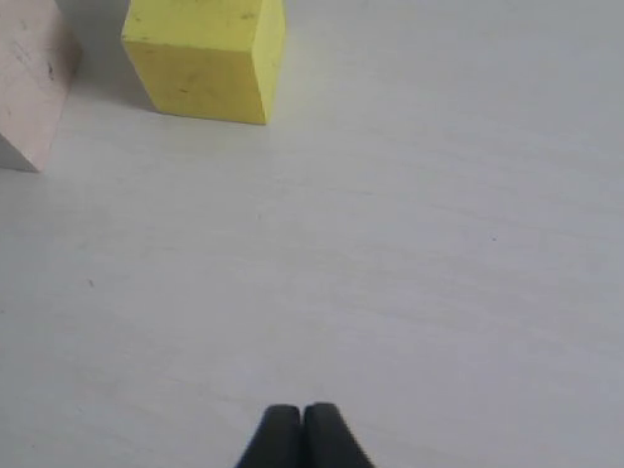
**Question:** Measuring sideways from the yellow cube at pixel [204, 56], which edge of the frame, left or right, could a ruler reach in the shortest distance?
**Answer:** Left

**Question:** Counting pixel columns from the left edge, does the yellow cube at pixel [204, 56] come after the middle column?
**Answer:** No

